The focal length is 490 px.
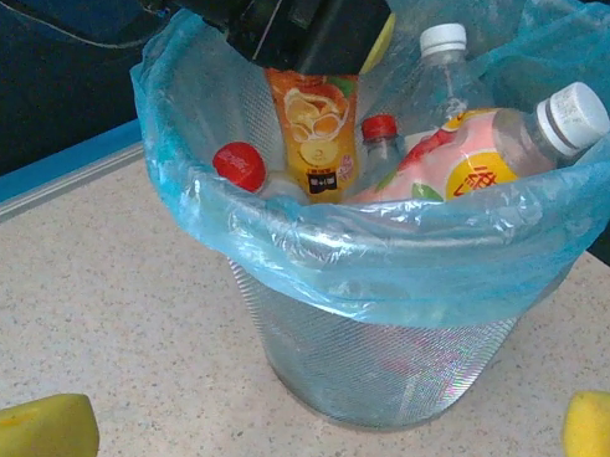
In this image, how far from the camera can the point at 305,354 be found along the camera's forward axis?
1.069ft

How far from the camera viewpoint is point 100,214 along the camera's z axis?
1.963 feet

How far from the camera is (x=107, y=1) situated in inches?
24.28

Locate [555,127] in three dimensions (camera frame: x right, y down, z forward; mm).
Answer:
(117, -47, 223)

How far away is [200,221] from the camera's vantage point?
0.217 m

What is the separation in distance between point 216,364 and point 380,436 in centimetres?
16.4

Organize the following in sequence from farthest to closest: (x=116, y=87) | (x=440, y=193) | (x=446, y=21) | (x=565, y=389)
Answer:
(x=116, y=87), (x=565, y=389), (x=446, y=21), (x=440, y=193)

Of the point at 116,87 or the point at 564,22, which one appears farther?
the point at 116,87

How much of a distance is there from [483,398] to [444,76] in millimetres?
277

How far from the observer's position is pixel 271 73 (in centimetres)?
29.2

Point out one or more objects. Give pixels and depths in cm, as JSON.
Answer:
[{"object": "bin", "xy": [382, 256], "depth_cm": 18.9}, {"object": "orange-label bottle", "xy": [313, 132], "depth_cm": 31.3}]

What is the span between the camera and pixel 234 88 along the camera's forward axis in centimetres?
32.6

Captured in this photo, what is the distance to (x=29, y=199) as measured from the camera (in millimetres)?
627

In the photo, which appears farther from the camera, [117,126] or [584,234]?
[117,126]

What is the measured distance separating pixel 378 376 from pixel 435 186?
13.2cm

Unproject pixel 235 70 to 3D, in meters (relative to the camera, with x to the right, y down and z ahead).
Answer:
(-0.046, -0.105, 0.325)

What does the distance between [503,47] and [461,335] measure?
19.9cm

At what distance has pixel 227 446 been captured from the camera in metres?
0.409
